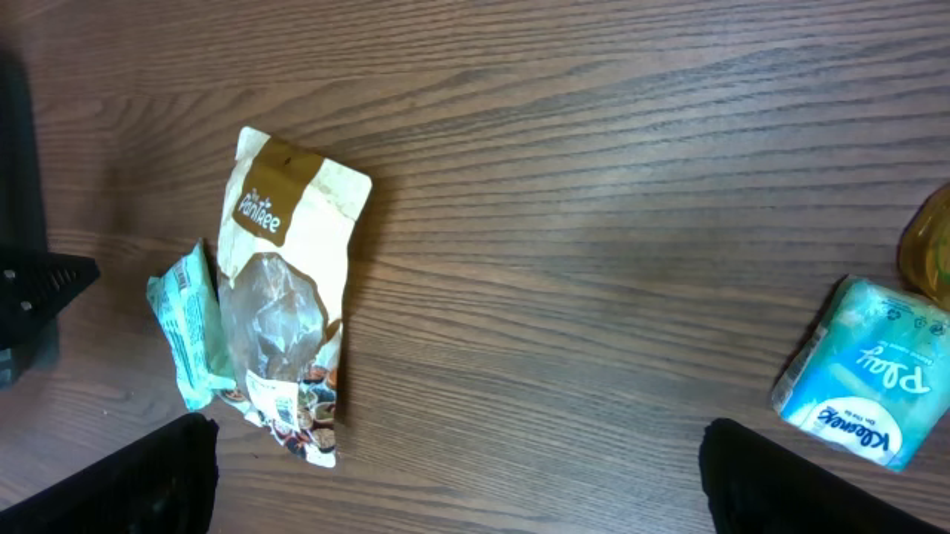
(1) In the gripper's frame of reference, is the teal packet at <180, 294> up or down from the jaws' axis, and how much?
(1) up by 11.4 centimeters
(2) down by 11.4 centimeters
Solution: (2) down by 11.4 centimeters
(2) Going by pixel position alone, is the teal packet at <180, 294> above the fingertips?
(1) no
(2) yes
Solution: (2) yes
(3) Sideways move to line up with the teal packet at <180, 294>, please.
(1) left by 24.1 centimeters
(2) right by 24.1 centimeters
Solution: (1) left by 24.1 centimeters
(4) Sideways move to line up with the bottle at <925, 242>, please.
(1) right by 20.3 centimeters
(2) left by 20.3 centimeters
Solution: (1) right by 20.3 centimeters
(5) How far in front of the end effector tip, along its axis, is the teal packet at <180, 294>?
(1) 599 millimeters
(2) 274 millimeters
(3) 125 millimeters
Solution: (2) 274 millimeters
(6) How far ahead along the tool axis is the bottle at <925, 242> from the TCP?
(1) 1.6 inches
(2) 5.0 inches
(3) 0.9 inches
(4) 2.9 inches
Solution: (2) 5.0 inches
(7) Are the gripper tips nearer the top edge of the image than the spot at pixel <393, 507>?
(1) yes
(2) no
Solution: (1) yes
